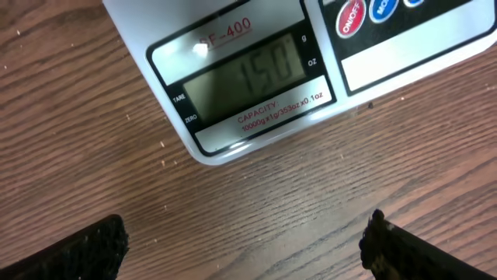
forward reach from the fingertips to the scale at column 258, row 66:
4 cm
lateral and vertical TCP move to the scale:
Right: 0 cm, then up: 5 cm
